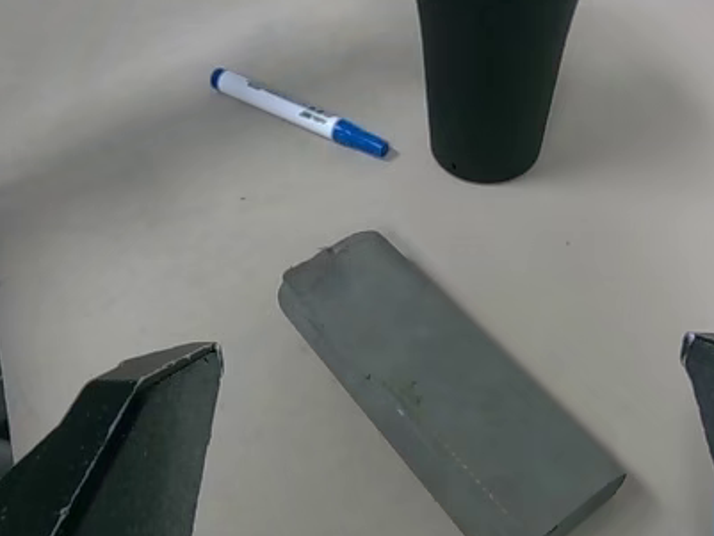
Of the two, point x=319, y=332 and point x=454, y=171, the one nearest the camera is point x=319, y=332.
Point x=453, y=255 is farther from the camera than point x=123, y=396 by 10 in.
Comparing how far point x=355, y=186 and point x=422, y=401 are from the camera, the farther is point x=355, y=186.
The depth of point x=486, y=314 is 13 in.
